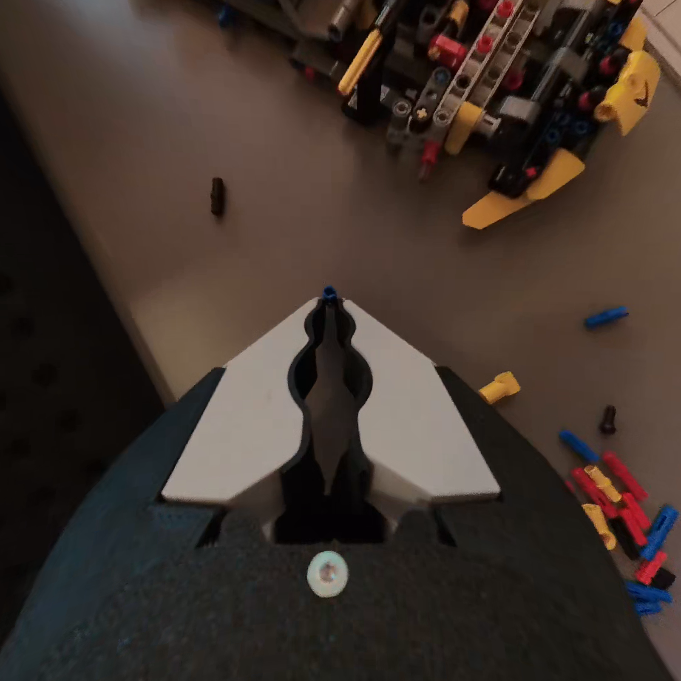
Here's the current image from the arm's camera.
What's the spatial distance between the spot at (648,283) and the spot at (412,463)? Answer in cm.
approx. 15.6 cm

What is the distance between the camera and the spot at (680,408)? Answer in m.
approx. 0.152 m

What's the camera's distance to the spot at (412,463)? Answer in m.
approx. 0.070 m

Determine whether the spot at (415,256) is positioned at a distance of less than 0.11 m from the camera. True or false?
false

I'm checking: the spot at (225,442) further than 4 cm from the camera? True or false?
true

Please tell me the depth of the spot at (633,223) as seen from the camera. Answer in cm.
approx. 15.5 cm

